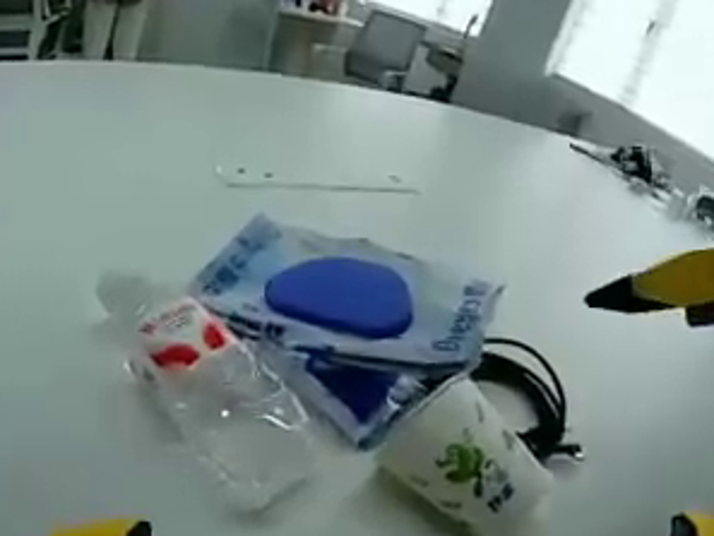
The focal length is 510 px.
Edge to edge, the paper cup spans 6 cm.
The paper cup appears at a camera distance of 25 cm.
